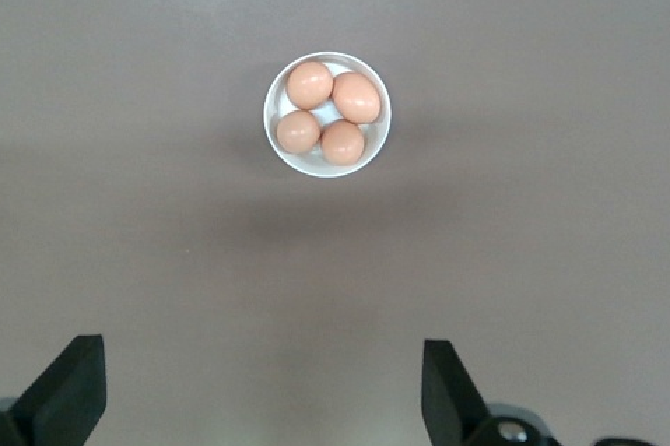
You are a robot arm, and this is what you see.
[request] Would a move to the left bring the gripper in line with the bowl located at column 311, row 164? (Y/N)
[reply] N
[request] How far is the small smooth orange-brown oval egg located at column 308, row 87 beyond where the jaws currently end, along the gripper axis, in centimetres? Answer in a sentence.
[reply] Along where the gripper points, the separation between its tips and the small smooth orange-brown oval egg located at column 308, row 87 is 34.7cm.
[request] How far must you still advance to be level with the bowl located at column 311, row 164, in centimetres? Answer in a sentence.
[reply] Projected onto the approach axis, the distance from the fingertips to the bowl located at column 311, row 164 comes to 36.3cm.
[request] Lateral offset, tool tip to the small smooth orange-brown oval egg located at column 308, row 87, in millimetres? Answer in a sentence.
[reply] Relative to the jaws, the side-to-side position of the small smooth orange-brown oval egg located at column 308, row 87 is 18mm to the right.
